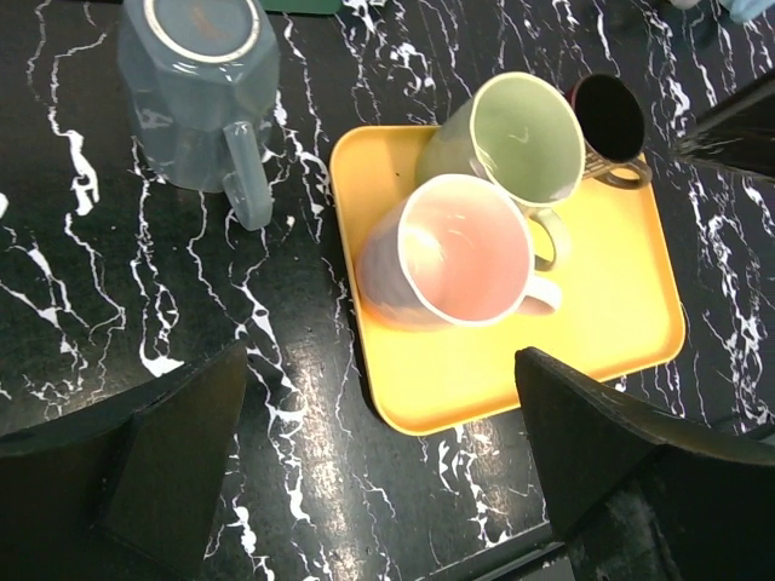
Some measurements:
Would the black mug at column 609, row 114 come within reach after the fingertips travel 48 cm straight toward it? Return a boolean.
true
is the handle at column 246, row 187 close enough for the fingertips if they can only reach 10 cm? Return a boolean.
false
